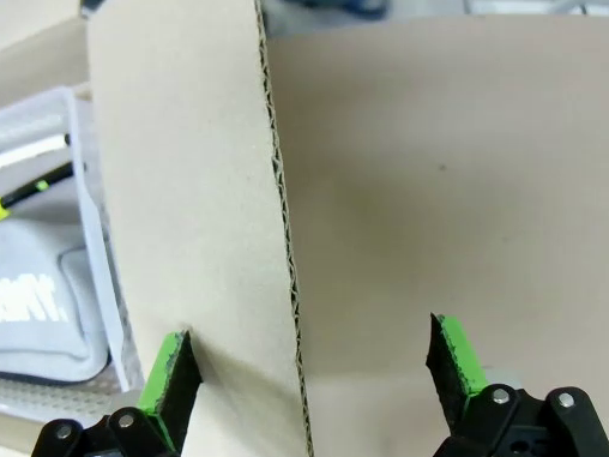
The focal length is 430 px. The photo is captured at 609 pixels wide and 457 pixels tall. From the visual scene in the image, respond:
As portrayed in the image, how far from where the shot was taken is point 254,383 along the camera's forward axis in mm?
144

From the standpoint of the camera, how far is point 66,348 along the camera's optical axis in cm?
26.9

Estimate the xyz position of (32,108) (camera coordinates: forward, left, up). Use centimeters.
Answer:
(26.3, 19.4, 8.7)

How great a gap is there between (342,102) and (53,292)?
0.226 metres

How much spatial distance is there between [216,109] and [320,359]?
21.6 centimetres

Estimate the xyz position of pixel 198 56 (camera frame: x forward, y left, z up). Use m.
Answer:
(0.128, 0.033, 0.054)

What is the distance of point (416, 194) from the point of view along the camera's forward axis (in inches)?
10.57

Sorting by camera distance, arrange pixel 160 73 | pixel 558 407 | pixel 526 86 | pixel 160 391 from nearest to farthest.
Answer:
pixel 558 407 < pixel 160 391 < pixel 160 73 < pixel 526 86

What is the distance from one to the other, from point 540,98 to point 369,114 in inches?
4.43

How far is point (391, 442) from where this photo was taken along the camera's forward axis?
0.301 metres

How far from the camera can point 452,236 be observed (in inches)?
10.58

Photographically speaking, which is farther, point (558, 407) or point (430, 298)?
point (430, 298)

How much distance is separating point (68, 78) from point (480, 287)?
0.304 meters

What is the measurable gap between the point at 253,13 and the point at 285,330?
9.5 cm

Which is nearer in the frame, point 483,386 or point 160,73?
point 483,386

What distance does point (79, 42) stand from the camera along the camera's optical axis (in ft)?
0.655

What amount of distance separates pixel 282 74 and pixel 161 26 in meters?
0.146

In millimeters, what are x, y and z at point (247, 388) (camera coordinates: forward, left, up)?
(146, 20, -56)

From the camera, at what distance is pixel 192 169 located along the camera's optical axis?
138mm

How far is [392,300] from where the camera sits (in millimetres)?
283

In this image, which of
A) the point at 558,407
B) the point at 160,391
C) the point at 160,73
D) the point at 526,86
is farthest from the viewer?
the point at 526,86

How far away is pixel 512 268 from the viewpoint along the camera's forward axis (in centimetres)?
26.5

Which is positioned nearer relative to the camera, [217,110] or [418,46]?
[217,110]
